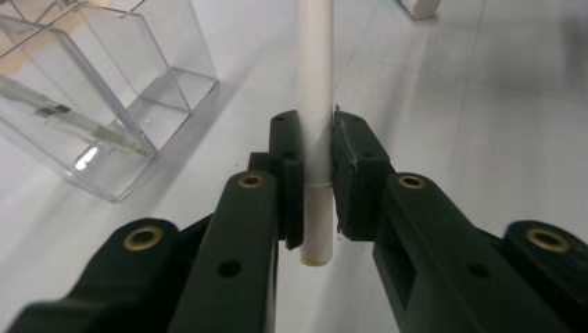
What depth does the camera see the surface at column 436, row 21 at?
27.3 cm

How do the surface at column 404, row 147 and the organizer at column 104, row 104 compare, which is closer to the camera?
the organizer at column 104, row 104

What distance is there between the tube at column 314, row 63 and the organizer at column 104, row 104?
13.3 cm

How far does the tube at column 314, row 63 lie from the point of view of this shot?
8.8 cm

